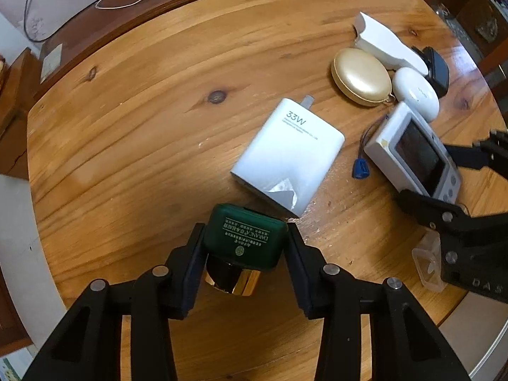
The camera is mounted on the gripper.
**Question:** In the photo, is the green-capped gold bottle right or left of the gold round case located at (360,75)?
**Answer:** left

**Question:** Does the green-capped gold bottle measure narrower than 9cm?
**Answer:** yep

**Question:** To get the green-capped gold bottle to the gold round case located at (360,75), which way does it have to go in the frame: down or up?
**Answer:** up

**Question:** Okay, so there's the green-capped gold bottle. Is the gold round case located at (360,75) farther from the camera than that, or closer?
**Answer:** farther

